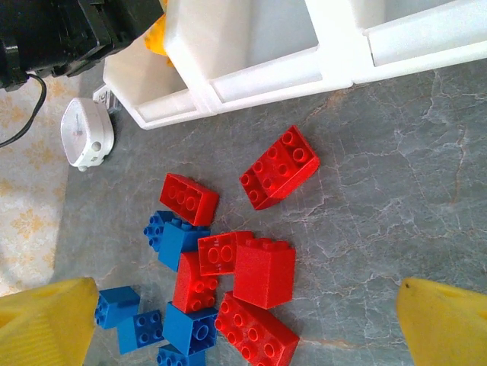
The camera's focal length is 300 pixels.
To set a block down between the blue brick at pixel (190,332) and the red block at pixel (264,341) in the image, which side of the red block at pixel (264,341) should it go on, right or left?
left
In a pixel editor, which arrow, right or left, would you hold to drag a marker placed on the blue brick at pixel (190,332) over to the red block at pixel (264,341)?
right
Were the photo printed and hung upside down on a wall, which of the blue brick at pixel (190,332) or the red lego at pixel (290,162) would be seen nearer the ceiling?
the blue brick
